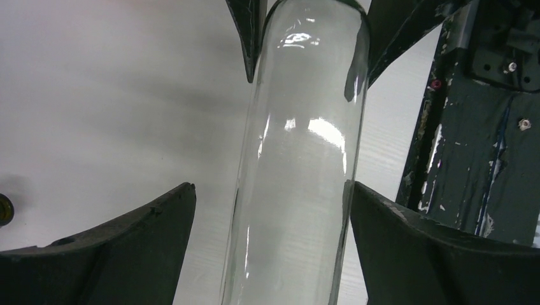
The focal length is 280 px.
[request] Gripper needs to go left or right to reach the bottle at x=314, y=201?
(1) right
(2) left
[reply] 1
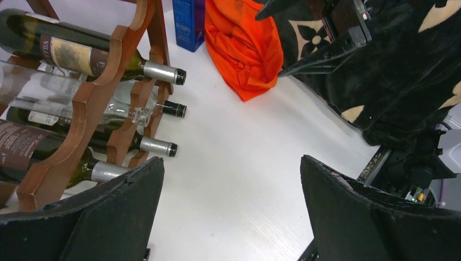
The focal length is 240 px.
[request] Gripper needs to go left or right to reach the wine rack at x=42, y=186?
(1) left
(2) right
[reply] 1
